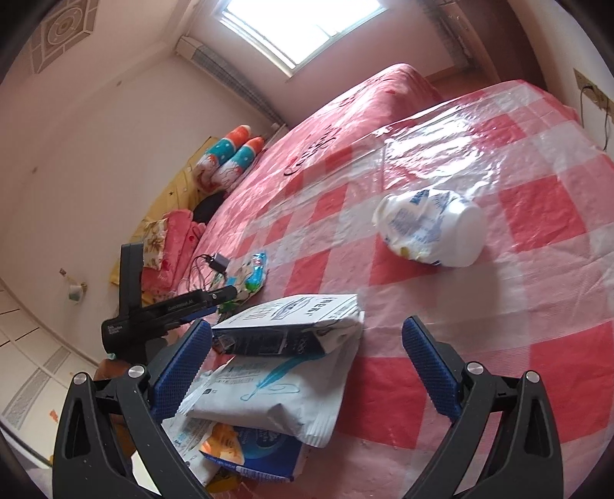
**So how far is the surface at (393, 437) from the crumpled white cup @ (429, 228)? Measure in m.**
0.13 meters

**the surface at (393, 437) further from lens than the crumpled white cup @ (429, 228)**
nope

**what's the real distance the surface at (251, 155) to the surface at (203, 217)
Measure in m.**
0.74 meters

**If you measured from the camera, how much farther would the surface at (264, 151) be than the surface at (203, 217)? Measure in m.**
0.32 meters

